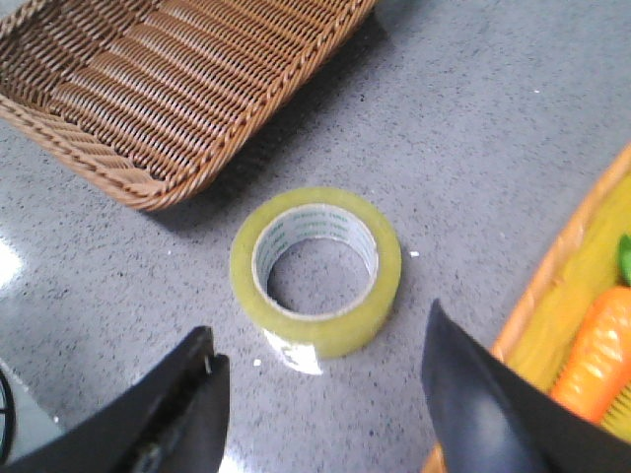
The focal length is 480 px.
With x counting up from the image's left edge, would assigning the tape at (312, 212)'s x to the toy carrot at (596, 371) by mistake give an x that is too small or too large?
Too small.
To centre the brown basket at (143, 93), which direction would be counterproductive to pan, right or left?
Right.
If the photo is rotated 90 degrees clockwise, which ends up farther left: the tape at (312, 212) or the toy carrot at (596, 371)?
The toy carrot.
